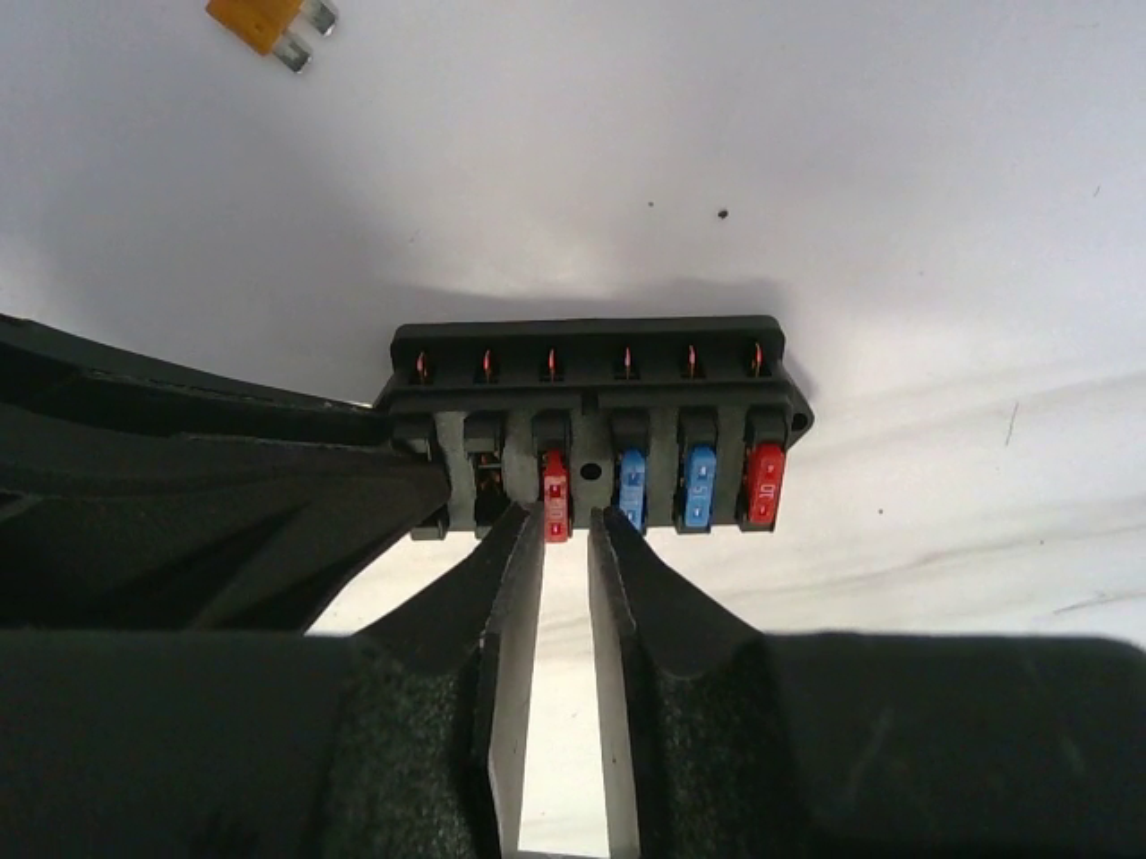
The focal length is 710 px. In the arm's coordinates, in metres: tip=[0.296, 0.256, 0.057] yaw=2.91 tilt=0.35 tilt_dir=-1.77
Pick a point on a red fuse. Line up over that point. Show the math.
Red fuse: pixel (765, 460)
Spot straight below the gripper: (553, 493)
Error right in the image ≈ 0.046 m
Error up in the image ≈ 0.010 m
Image right, in the arm's axes = (cos(yaw), sin(yaw)) = (cos(2.91), sin(2.91)) = (-0.973, 0.230)
Image up, in the arm's axes = (-sin(yaw), cos(yaw)) = (-0.230, -0.973)
Move = error right * image right + error up * image up = 0.046 * (-0.973, 0.230) + 0.010 * (-0.230, -0.973) = (-0.047, 0.001) m
Goal = tip + move = (0.296, 0.256) + (-0.047, 0.001) = (0.249, 0.257) m
Length of the move = sqrt((-0.047)^2 + 0.001^2) = 0.047 m
Already lined up (within 0.02 m)? 0.047 >= 0.02, so no
